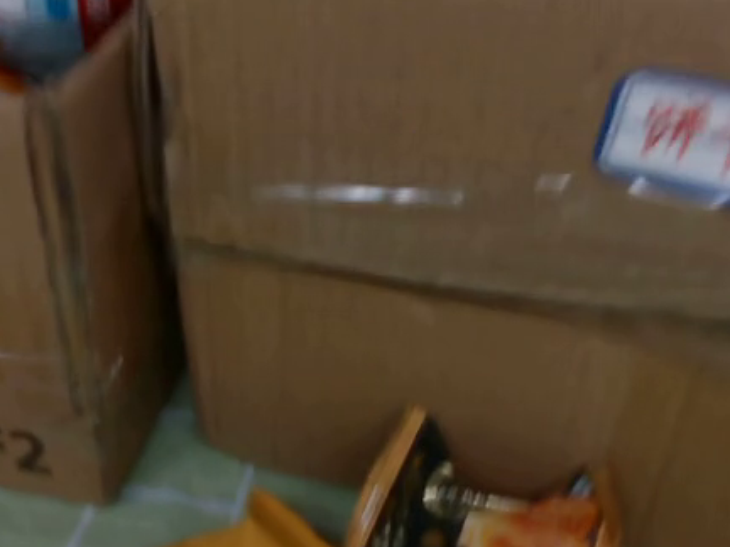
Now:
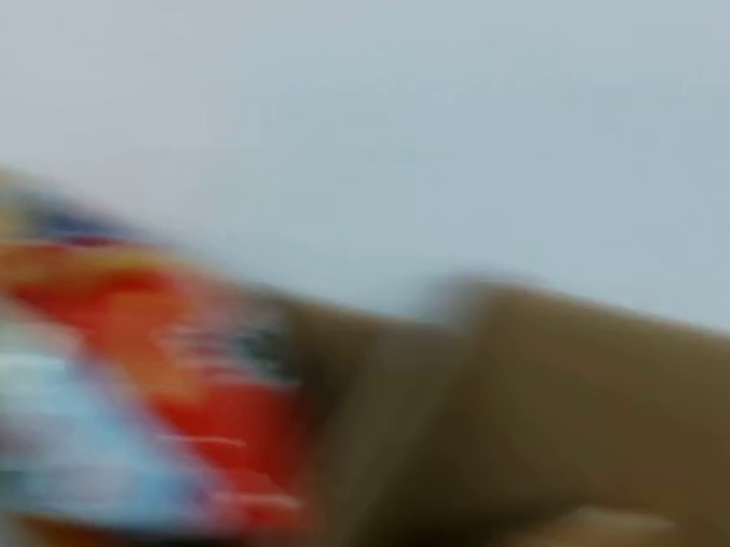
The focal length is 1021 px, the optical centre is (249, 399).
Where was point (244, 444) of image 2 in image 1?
out of view
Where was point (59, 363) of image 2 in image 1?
out of view
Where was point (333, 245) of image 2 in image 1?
out of view
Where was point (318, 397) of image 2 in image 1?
out of view
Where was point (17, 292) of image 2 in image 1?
out of view
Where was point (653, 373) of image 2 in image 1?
out of view
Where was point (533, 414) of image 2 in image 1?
out of view
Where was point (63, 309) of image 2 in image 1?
out of view
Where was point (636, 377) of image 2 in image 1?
out of view
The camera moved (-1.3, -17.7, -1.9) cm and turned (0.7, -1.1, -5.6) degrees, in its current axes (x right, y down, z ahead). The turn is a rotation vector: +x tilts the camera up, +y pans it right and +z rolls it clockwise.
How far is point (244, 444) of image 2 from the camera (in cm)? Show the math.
Match in image 1: out of view, so can't triangulate
Estimated depth ≈ 32.4 cm
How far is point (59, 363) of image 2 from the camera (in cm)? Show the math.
Match in image 1: out of view, so can't triangulate
Estimated depth ≈ 32.5 cm
